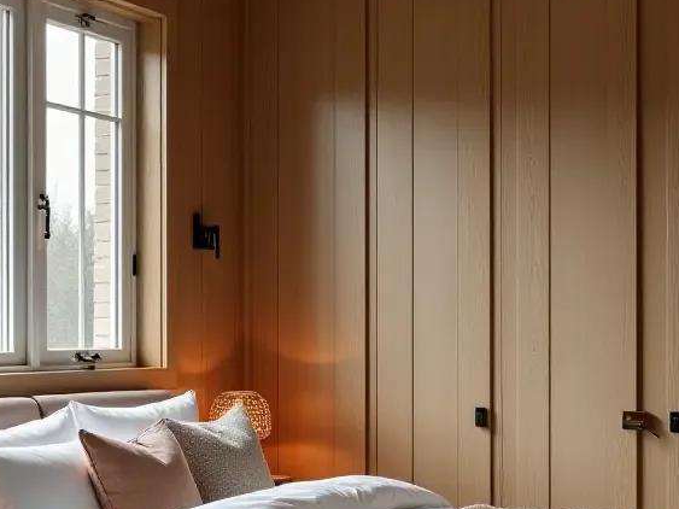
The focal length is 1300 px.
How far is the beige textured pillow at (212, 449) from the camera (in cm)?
391.6
